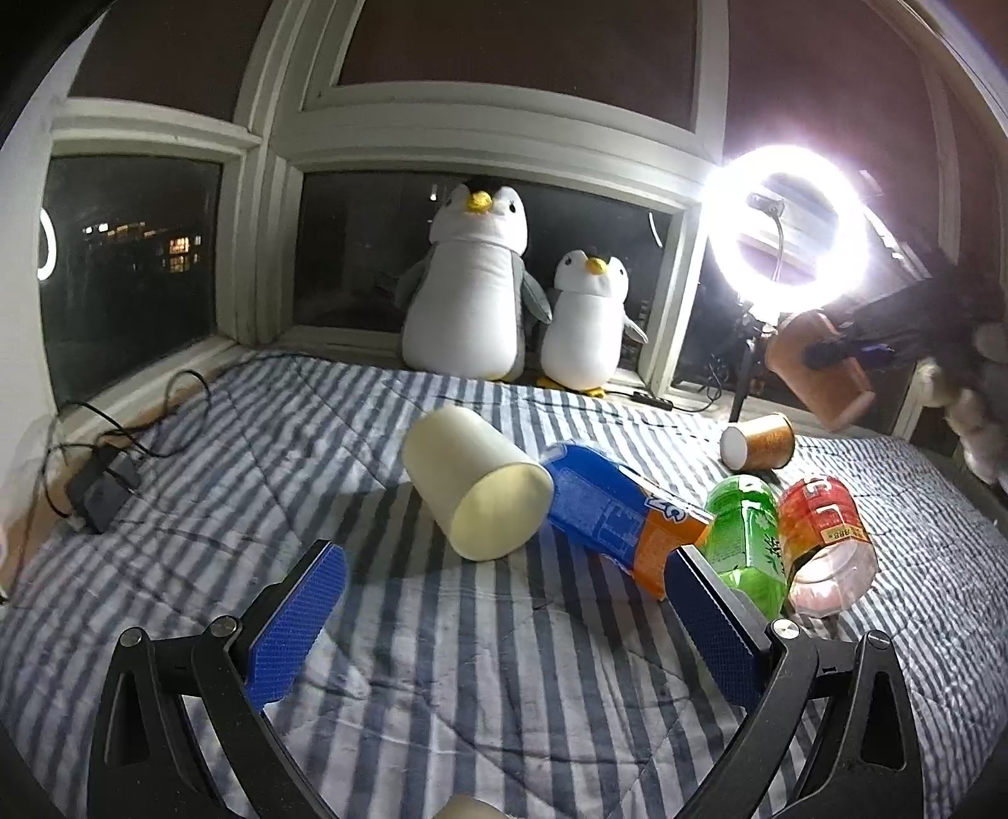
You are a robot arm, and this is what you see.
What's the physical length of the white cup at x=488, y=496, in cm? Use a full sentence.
The estimated length of the white cup at x=488, y=496 is 10.8 cm.

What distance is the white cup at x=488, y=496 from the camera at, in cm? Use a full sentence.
Looking through the camera, the white cup at x=488, y=496 is about 21.4 cm away.

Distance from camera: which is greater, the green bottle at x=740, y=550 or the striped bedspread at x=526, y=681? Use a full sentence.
Comparing the striped bedspread at x=526, y=681 and the green bottle at x=740, y=550, the more distant object is the green bottle.

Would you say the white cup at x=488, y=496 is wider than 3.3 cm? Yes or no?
Yes

